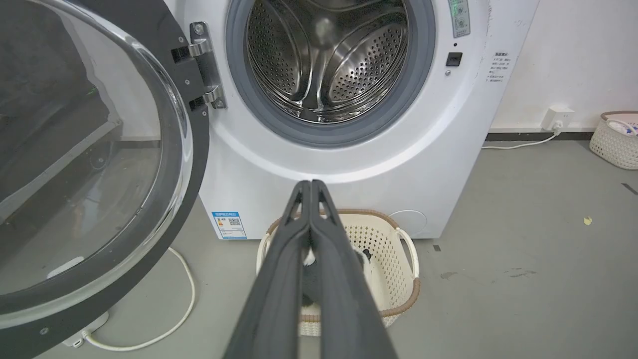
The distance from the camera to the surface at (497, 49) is 36 centimeters.
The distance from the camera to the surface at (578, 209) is 74 centimeters.
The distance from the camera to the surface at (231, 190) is 56 centimeters.
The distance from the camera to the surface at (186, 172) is 31 centimeters.
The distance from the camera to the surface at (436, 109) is 44 centimeters.
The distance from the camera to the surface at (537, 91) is 93 centimeters.
